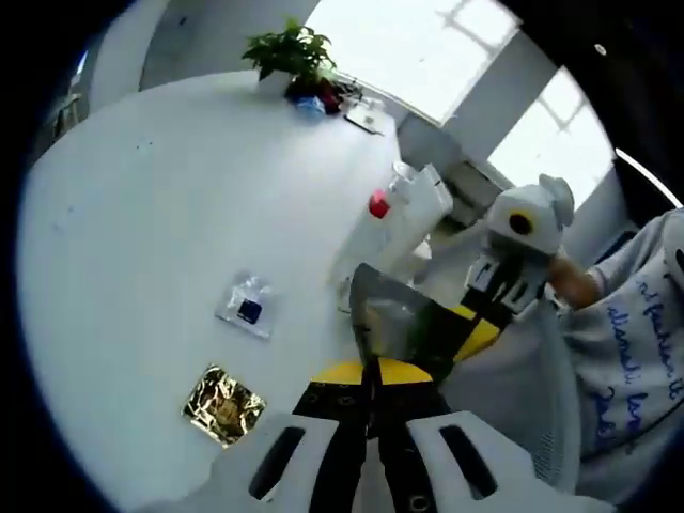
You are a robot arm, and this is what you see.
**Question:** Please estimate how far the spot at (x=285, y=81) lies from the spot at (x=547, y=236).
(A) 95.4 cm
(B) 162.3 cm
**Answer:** (A) 95.4 cm

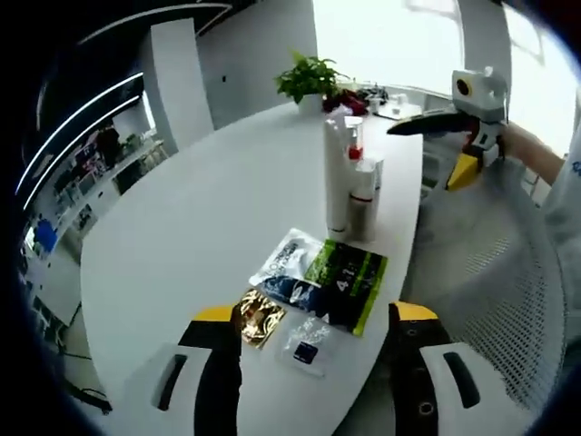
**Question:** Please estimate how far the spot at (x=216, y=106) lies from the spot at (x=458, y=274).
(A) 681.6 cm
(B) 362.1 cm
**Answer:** (B) 362.1 cm

